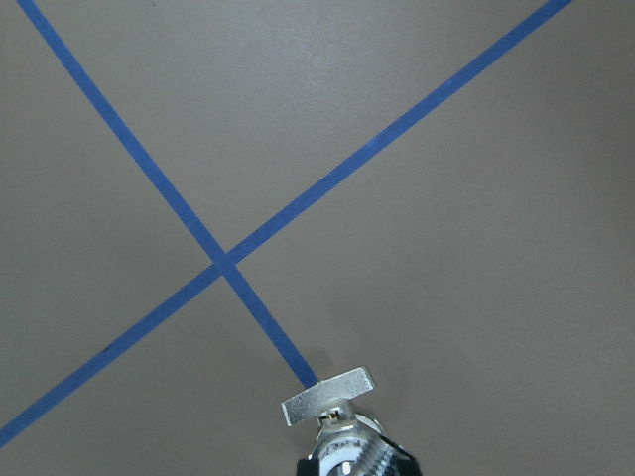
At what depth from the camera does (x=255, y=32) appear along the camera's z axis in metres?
0.32

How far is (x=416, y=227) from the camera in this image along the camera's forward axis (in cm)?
29.3

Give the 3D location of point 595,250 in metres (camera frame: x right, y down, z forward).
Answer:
(0.171, 0.009, 0.281)

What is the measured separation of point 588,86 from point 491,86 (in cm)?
6.2

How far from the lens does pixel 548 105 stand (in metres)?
0.30

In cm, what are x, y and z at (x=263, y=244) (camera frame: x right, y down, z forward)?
(-3.5, 0.5, 30.0)

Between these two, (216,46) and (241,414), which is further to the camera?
(216,46)

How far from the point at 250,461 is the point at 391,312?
0.415ft

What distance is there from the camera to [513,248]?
286mm

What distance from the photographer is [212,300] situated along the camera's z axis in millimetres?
298

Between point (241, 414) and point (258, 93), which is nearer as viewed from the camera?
point (241, 414)

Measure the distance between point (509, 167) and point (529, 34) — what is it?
0.09 meters

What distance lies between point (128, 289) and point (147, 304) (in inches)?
0.67

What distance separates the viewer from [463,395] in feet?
0.91

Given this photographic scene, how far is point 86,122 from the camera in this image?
0.32 meters

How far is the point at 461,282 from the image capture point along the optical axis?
28.6 centimetres

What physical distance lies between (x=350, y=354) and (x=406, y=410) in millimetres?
47

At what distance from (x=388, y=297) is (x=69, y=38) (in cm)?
29.4

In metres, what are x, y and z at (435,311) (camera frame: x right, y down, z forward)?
(0.073, 0.047, 0.285)

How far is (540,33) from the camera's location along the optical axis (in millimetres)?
304

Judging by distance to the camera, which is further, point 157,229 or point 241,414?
point 157,229
